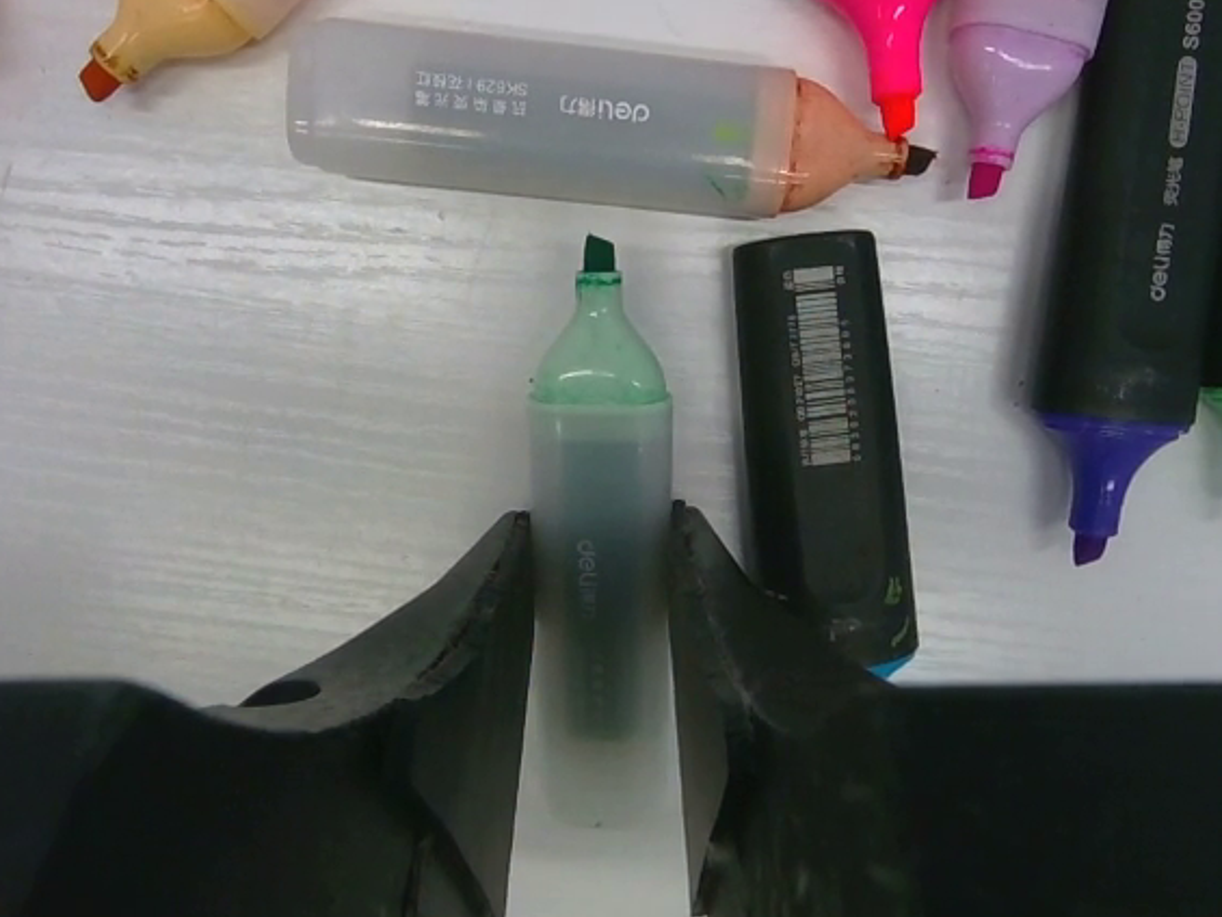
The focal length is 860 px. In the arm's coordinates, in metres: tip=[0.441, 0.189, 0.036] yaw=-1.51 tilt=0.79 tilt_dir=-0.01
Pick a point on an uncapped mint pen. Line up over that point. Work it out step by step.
Uncapped mint pen: pixel (600, 414)
Going straight down, the gripper lands at: (603, 529)
Error right in the picture ≈ -0.001 m
Error up in the picture ≈ 0.021 m
Picture right, in the arm's axes = (cos(yaw), sin(yaw)) = (cos(-1.51), sin(-1.51)) = (0.061, -0.998)
Picture up, in the arm's axes = (-sin(yaw), cos(yaw)) = (0.998, 0.061)
Move = error right * picture right + error up * picture up = -0.001 * (0.061, -0.998) + 0.021 * (0.998, 0.061) = (0.021, 0.002) m
Goal = tip + move = (0.441, 0.189) + (0.021, 0.002) = (0.462, 0.191) m
Length of the move = sqrt(0.021^2 + 0.002^2) = 0.021 m
Lined up before moving (within 0.02 m)? 0.021 >= 0.02, so no
